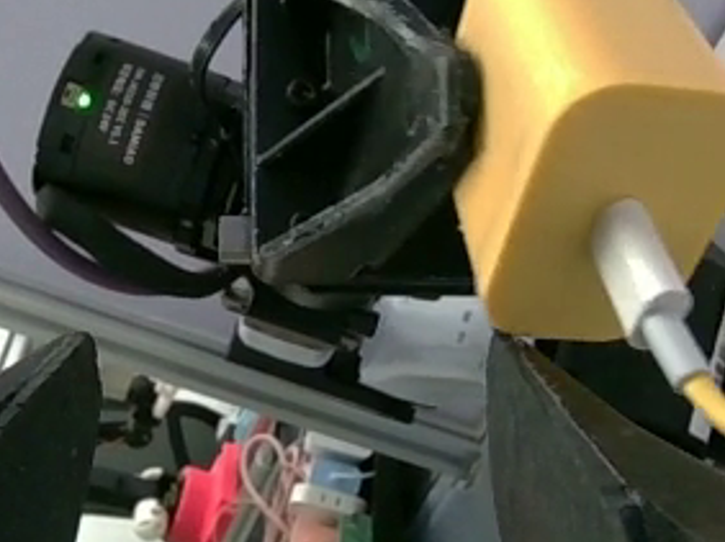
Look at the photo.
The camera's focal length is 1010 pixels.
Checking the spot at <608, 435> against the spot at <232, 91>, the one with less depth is the spot at <608, 435>.
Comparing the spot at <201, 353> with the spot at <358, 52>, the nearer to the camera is the spot at <358, 52>.
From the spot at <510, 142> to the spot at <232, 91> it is 19.1 cm.
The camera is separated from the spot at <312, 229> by 19.0 cm.
